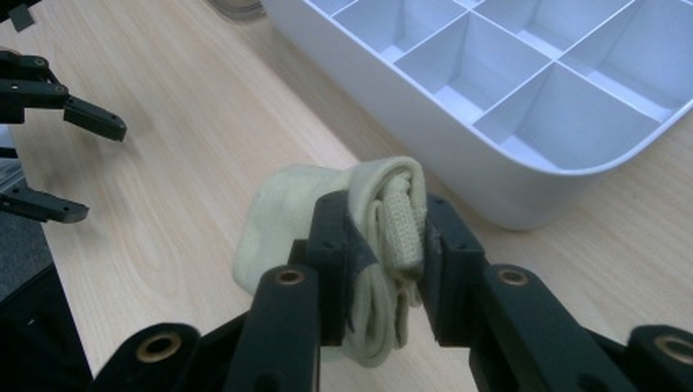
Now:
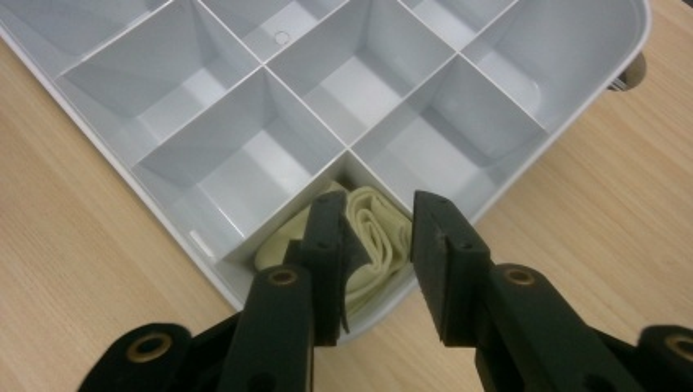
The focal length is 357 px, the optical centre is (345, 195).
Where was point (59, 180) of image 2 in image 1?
[277, 123]
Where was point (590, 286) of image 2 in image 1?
out of view
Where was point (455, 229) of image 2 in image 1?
on the gripper
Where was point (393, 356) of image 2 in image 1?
[588, 280]
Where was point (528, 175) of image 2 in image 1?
out of view
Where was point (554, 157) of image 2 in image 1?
out of view
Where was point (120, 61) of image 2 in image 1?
[348, 21]
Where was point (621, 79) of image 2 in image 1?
out of view
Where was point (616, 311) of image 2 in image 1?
out of view
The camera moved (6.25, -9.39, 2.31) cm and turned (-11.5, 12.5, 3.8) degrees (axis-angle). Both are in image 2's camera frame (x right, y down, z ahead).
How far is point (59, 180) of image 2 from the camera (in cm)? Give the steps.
Same point in image 1: (277, 123)
Lens distortion: small
Without the rotation = (277, 123) rotated by (11.5, -12.5, -3.8) degrees = (175, 44)
Parallax in y = 44 − 180 = -136 px
Pixels from centre = 44 − 195 = -151 px
Depth = (focal length × move down − pixels from centre × move ahead) ÷ parallax = (357 × (-9.39) − (-151) × 2.31) ÷ (-136) = (-3352.23 − (-348.81)) ÷ (-136) = -3003.42 ÷ (-136) = 22.1 cm
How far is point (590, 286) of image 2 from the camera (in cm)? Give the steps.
Same point in image 1: out of view, so can't triangulate
Depth by eye ≈ 21.1 cm
